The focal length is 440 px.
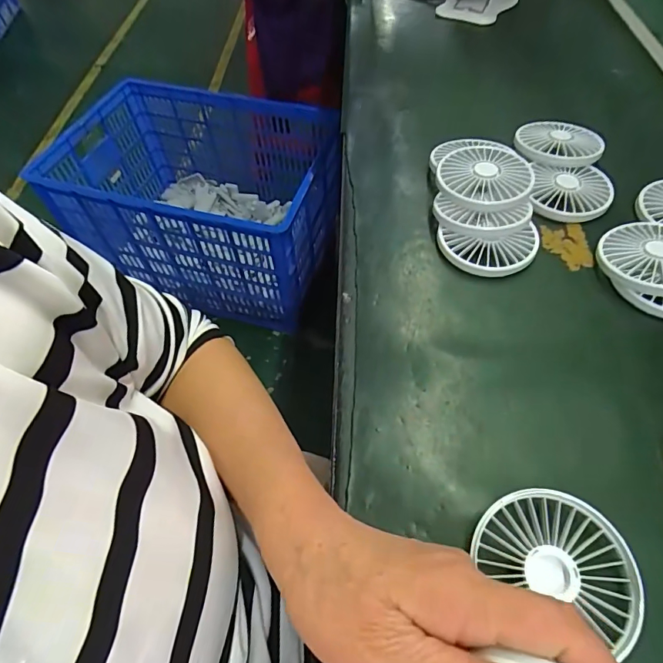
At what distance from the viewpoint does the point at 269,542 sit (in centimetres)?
20.1

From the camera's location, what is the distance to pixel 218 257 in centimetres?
102.9

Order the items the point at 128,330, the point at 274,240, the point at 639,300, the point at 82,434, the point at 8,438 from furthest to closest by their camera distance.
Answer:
the point at 274,240 > the point at 639,300 > the point at 128,330 > the point at 82,434 > the point at 8,438

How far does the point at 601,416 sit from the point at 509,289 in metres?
0.123

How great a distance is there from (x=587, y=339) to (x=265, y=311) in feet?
3.049

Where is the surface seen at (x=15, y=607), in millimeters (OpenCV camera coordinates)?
(-99, 86, 142)

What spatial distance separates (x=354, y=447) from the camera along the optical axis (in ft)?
1.013

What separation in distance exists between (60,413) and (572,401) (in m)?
0.315

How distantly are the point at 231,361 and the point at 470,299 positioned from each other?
0.670 feet

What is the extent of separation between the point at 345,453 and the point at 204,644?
0.138 meters

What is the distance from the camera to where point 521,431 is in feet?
1.007

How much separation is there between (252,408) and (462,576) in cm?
15.5

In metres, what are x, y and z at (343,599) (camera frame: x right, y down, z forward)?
(0.005, 0.100, 0.167)

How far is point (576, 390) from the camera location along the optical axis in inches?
12.64

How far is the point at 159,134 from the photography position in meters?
1.267

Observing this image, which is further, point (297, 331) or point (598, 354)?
point (297, 331)

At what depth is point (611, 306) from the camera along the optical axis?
1.189 feet

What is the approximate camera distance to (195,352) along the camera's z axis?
0.998 ft

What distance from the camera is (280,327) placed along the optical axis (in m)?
1.237

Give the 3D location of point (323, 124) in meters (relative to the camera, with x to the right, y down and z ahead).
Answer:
(-0.020, -0.514, 1.085)

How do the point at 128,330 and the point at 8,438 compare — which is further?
the point at 128,330

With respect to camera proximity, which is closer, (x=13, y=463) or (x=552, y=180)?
(x=13, y=463)

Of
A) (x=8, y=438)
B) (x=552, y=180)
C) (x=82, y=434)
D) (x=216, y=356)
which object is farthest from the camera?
(x=552, y=180)
